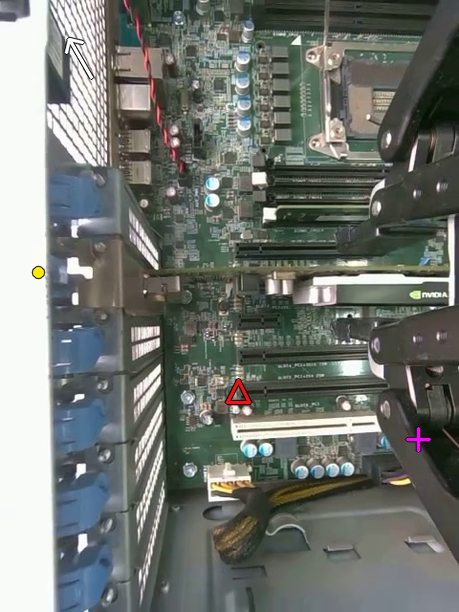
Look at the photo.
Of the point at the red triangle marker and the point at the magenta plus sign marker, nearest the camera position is the point at the magenta plus sign marker.
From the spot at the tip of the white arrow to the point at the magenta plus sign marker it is 0.169 meters.
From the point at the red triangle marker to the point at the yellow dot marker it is 0.162 meters.
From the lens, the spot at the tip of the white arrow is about 0.133 meters away.
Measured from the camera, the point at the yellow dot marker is 0.070 meters away.
